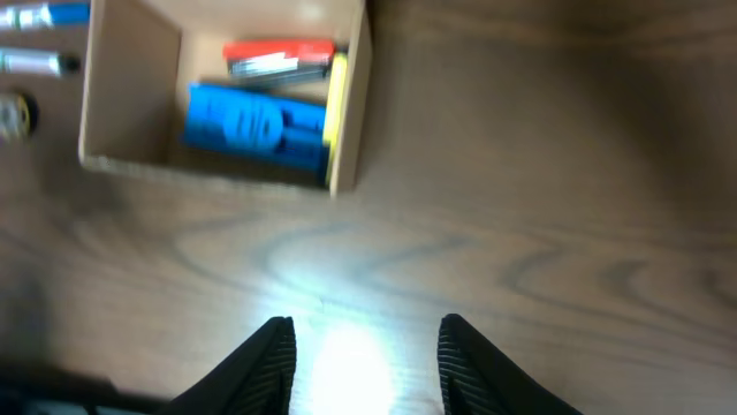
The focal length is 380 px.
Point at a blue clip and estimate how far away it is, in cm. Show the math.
Position in the image: (265, 127)
Endpoints: (252, 155), (265, 96)
Span in pixels = √((265 - 252)² + (155 - 96)²) = 60 px
True span ≈ 5.3 cm
Depth = focal length × true span / span in pixels = 380 × 5.3 / 60 = 33.6 cm
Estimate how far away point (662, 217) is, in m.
0.33
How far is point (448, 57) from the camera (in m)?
0.34
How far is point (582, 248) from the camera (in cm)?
33.6
